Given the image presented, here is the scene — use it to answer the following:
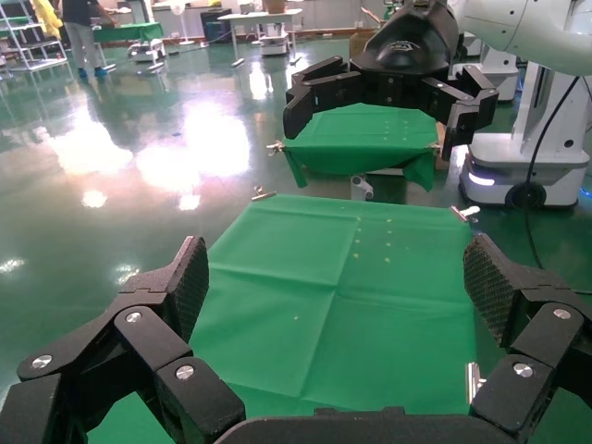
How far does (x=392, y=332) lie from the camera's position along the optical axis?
726 millimetres

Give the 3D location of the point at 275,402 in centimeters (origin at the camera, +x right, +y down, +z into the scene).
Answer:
(-3.2, 27.9, 61.6)

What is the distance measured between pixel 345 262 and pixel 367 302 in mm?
134

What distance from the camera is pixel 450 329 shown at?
0.723m

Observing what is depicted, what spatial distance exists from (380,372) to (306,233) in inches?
16.92

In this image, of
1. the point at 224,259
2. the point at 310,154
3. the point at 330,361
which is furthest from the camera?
the point at 310,154

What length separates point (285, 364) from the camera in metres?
0.675

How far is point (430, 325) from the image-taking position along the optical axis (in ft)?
2.412

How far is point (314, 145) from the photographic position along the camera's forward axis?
5.229 feet

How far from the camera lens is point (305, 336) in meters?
0.726

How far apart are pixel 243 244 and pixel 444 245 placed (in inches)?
18.94

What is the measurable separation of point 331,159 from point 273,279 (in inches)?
33.91

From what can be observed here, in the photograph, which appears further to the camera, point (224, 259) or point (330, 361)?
point (224, 259)

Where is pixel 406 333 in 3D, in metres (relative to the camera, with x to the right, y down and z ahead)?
(0.201, 0.203, 0.721)

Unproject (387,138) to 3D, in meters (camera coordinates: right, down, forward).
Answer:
(0.367, -0.337, 1.609)

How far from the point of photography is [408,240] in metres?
0.971

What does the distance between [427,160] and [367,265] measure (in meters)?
0.828

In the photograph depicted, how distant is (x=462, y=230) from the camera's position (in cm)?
100.4

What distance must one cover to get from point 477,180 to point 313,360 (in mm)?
2010

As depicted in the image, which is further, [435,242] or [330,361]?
[435,242]

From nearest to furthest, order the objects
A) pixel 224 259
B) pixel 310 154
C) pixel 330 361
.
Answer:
pixel 330 361, pixel 224 259, pixel 310 154

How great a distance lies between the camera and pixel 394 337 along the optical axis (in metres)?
0.714

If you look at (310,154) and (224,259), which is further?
(310,154)
